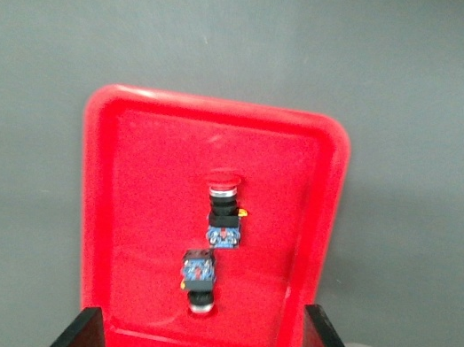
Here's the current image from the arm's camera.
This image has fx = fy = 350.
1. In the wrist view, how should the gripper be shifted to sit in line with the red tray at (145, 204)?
left by 8.1 centimetres, then up by 3.5 centimetres
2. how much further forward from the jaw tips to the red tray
22.6 centimetres
